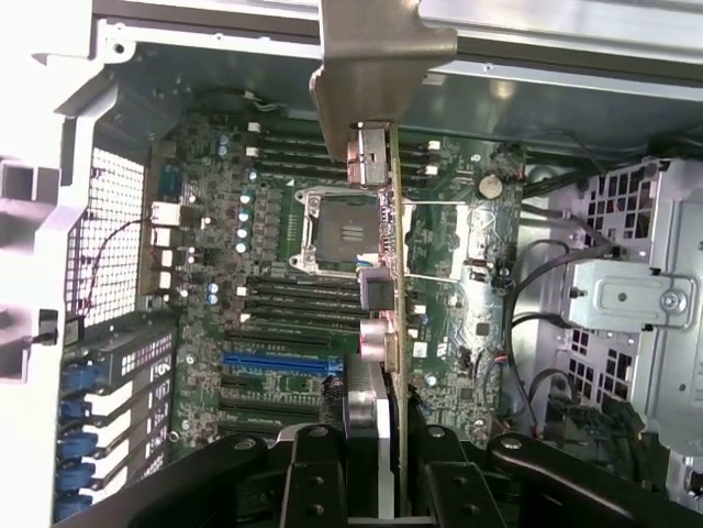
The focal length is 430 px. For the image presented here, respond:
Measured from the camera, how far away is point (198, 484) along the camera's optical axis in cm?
8.5

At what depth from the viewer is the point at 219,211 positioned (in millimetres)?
367

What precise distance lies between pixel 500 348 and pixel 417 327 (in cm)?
7.7

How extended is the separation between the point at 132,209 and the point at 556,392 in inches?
14.93

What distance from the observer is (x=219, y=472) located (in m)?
0.089

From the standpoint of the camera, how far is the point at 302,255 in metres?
0.367

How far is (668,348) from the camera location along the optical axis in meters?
0.299

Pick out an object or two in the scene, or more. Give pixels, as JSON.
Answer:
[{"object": "gpu", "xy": [387, 274]}]

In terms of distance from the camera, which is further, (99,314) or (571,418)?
(571,418)

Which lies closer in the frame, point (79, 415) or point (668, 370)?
point (79, 415)

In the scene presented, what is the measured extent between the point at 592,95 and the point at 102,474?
366mm

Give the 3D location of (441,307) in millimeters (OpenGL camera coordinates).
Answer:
(78, -33, -374)

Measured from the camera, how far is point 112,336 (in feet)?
0.950

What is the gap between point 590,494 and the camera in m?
0.083

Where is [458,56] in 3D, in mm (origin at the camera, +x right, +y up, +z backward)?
(55, 108, -218)

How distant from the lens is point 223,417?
0.376 m

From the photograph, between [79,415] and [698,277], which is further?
[698,277]

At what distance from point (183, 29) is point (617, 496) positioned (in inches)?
9.84
